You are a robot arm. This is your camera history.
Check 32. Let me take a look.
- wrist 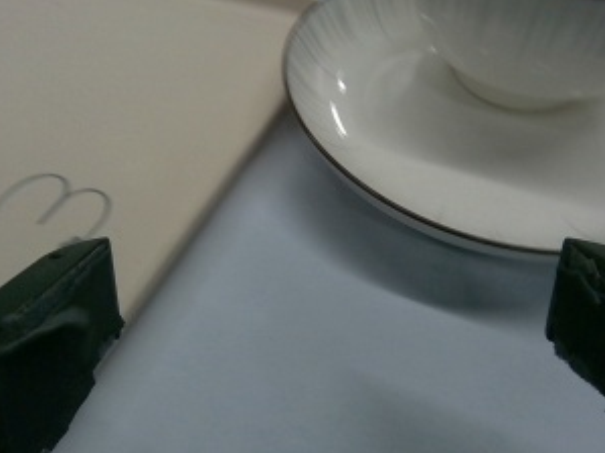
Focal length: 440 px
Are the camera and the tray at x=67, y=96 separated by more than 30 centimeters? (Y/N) N
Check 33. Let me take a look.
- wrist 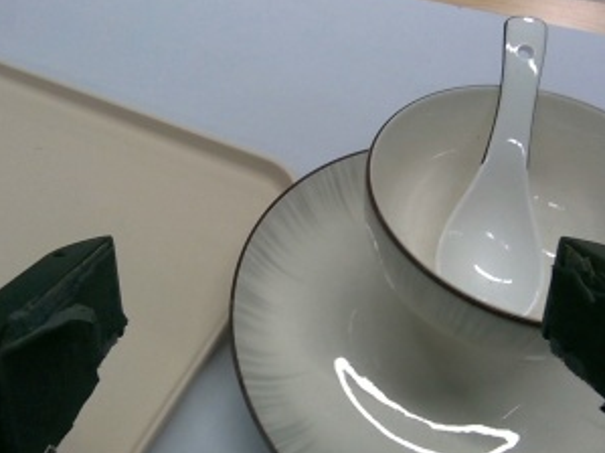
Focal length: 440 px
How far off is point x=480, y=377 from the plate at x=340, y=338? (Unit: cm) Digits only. 5.9
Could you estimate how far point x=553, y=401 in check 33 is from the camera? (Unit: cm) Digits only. 17.6
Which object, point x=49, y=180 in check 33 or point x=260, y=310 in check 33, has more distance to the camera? point x=49, y=180 in check 33
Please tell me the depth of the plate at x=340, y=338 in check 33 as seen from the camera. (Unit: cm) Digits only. 19.4
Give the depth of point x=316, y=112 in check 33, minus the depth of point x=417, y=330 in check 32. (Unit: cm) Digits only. 14.8
